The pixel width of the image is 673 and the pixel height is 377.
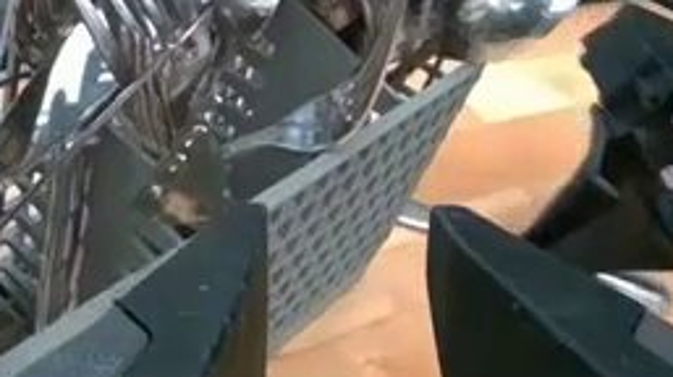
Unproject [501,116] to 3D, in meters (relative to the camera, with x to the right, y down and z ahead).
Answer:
(0.100, -0.046, 0.536)

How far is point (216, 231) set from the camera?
3.86 inches

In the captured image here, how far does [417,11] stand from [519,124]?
0.833 ft

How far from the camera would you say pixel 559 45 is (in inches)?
25.06

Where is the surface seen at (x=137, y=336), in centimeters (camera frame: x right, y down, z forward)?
(-1.7, 1.2, 7.1)

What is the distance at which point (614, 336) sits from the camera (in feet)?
0.244

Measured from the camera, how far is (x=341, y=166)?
248 mm

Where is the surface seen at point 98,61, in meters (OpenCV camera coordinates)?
(-0.058, -0.031, 0.199)

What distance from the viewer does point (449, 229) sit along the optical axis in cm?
10.3

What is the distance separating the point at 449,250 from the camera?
102mm

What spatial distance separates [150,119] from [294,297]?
0.115 m

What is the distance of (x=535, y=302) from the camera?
8.1 cm

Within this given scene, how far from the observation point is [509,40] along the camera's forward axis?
0.296 m

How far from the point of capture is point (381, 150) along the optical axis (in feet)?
0.896

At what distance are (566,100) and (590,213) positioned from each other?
7.25 inches

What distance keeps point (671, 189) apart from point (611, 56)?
2.55 inches
